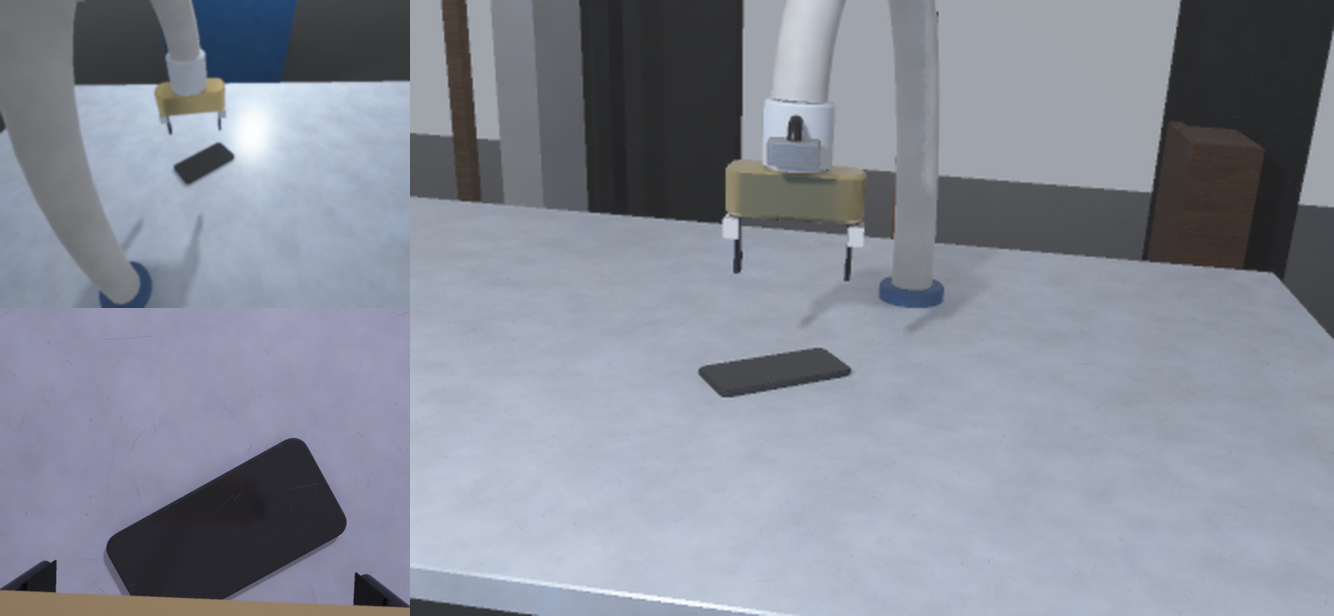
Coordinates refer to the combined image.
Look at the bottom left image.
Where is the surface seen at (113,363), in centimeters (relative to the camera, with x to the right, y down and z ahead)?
(-6.4, -6.9, 23.8)

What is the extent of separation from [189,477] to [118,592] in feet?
0.316

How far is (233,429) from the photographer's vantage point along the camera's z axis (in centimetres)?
23.9

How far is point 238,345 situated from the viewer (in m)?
0.238

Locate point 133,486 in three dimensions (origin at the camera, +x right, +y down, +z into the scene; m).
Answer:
(-0.050, 0.017, 0.240)

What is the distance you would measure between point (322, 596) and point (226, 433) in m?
0.134

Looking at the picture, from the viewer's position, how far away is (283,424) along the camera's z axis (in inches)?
9.41

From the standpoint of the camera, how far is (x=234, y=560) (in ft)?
0.762

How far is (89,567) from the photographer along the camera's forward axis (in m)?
0.241

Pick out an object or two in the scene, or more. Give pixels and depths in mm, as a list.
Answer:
- phone [230,528]: 232 mm

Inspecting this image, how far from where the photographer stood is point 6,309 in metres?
0.237

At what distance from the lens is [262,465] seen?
0.231 meters

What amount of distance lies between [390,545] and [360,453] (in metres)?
0.068

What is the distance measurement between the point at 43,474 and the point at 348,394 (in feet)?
0.725

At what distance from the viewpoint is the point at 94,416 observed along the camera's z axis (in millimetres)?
239
